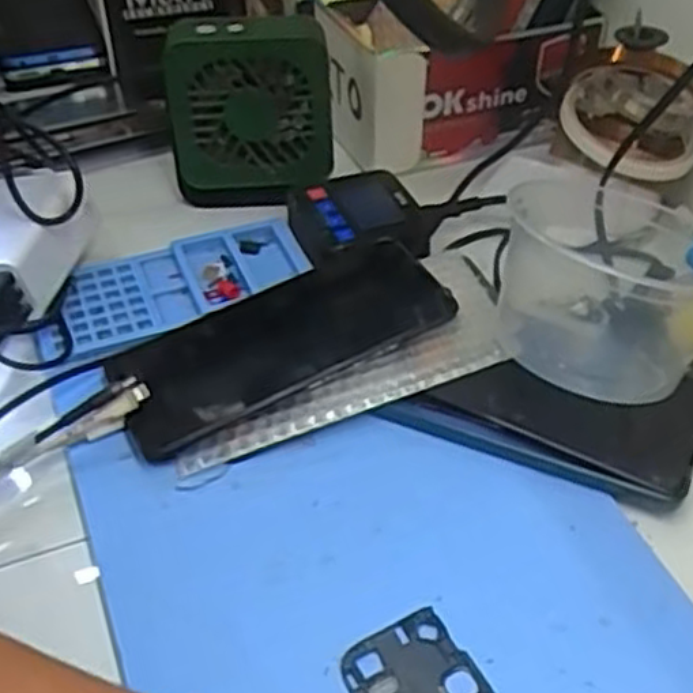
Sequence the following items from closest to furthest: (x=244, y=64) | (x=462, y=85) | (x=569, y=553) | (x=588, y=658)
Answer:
(x=588, y=658) → (x=569, y=553) → (x=244, y=64) → (x=462, y=85)

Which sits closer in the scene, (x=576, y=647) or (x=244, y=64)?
(x=576, y=647)

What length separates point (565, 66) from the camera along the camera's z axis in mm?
619

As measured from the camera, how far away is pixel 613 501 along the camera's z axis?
0.411m

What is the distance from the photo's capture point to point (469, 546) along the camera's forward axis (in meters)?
0.390

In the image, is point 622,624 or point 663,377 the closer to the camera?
point 622,624

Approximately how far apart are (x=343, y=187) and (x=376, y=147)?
2.38 inches

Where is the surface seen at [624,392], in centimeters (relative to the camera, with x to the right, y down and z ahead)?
(13.2, 2.2, 42.0)

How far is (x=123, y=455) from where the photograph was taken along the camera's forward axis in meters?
0.429

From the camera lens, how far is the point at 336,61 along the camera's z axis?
1.918 feet

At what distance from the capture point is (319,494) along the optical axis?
16.21 inches

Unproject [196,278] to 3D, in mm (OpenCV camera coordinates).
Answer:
(-83, -38, 519)

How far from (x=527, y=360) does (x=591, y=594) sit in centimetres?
11.5

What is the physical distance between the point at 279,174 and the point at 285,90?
0.168ft

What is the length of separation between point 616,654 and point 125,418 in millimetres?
239

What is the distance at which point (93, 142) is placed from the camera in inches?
24.42

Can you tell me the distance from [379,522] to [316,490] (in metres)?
0.032

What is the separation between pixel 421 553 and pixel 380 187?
245mm

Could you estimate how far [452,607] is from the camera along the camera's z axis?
0.371m

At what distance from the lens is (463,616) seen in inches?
14.52

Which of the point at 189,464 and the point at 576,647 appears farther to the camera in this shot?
the point at 189,464

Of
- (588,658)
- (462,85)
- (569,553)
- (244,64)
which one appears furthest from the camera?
(462,85)

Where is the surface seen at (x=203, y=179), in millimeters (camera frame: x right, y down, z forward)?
(-88, -104, 573)
